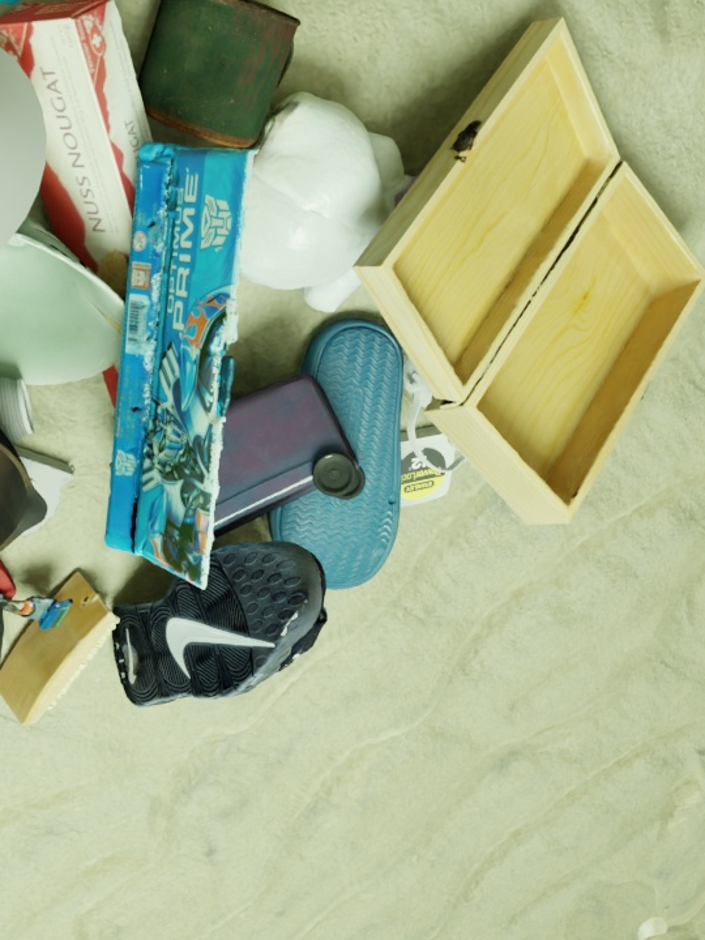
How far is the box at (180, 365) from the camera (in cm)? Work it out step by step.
Edges: (197, 148), (161, 568)
Actual size across the view ~ 24.9 cm
Size in the image = sqrt((197 - 161)**2 + (568 - 148)**2) = 422 px
Focal length ~ 1200 px
Distance = focal length * actual size / size in the image = 1200 * 24.9 / 422 = 70.8 cm
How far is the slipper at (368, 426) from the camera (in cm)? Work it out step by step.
Edges: (384, 327), (327, 588)
Actual size across the view ~ 20.6 cm
Size in the image = sqrt((384 - 327)**2 + (588 - 327)**2) = 267 px
Distance = focal length * actual size / size in the image = 1200 * 20.6 / 267 = 92.6 cm
